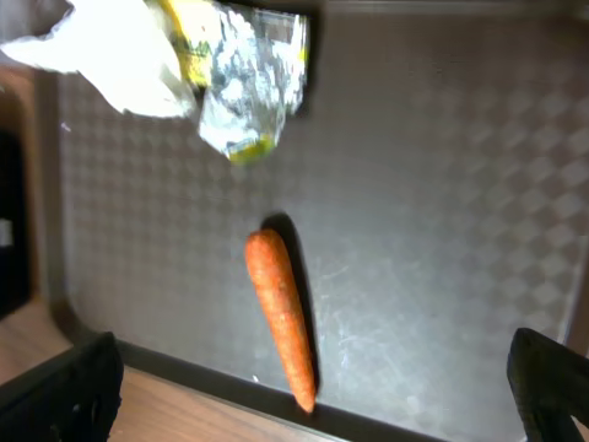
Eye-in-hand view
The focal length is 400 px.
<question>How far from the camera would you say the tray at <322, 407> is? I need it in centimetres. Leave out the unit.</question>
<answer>29.5</answer>
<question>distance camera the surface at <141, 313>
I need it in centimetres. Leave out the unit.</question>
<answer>33.8</answer>
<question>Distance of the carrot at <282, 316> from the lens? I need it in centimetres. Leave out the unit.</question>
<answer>26.5</answer>
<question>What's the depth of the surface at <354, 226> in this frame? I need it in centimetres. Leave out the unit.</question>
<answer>26.1</answer>
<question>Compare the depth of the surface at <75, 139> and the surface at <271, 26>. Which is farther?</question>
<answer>surface at <75, 139></answer>
